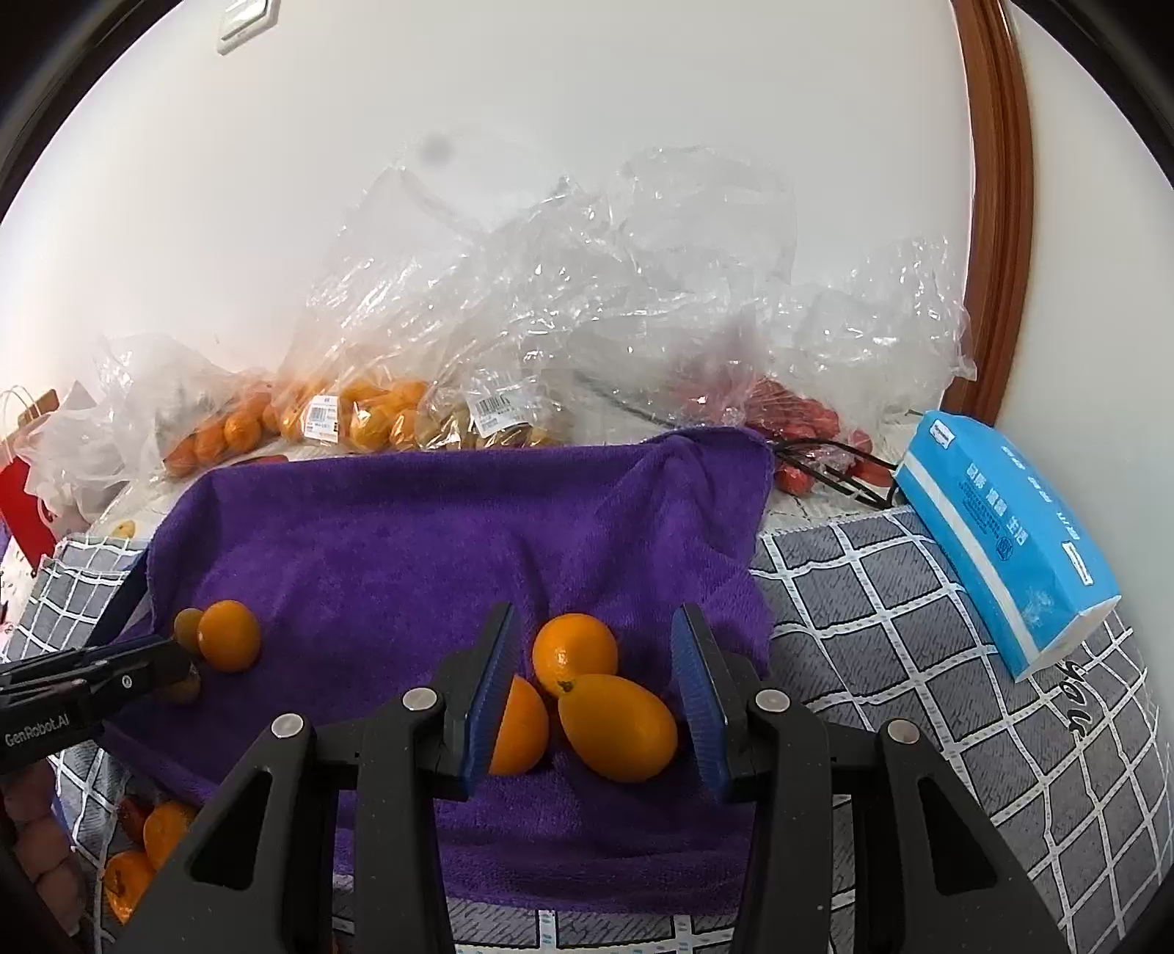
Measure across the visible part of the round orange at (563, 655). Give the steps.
Actual size ≈ 3.1 cm
Opposite edges: (533, 669), (613, 634)
Size in pixels = √((613 - 533)² + (669 - 634)²) = 87 px
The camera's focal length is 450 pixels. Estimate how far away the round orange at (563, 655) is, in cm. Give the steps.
Distance = focal length · actual size / size in pixels = 450 · 3.1 / 87 = 16.0 cm
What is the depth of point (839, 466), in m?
0.27
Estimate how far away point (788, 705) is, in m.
0.07
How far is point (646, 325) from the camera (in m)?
0.24
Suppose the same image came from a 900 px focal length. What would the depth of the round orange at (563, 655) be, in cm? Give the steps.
Distance = focal length · actual size / size in pixels = 900 · 3.1 / 87 = 32.1 cm
